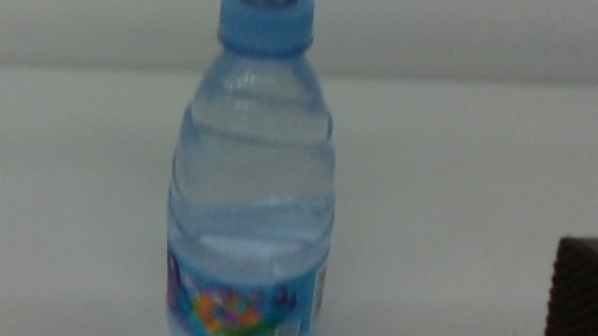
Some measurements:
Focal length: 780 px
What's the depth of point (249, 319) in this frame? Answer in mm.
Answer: Close to 319 millimeters.
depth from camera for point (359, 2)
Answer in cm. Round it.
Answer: 60 centimeters or so.
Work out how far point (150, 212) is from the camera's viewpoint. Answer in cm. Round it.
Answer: It's roughly 43 centimeters from the lens.
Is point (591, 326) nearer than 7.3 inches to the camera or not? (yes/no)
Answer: Yes.
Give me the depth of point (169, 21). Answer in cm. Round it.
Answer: It's 59 centimeters away.
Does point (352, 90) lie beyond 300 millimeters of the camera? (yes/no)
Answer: Yes.
